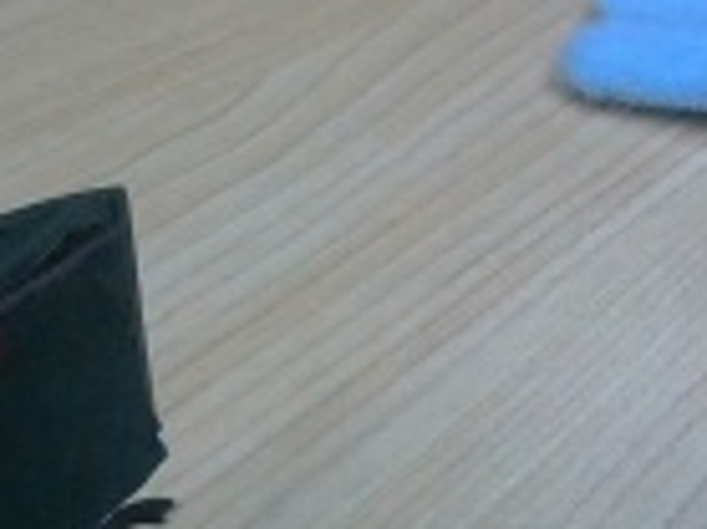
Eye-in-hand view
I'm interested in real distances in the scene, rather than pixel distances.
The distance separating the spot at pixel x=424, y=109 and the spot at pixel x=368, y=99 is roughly 12 mm.
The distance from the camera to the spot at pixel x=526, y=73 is 203 mm.
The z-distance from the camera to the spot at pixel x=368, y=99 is 207 mm.
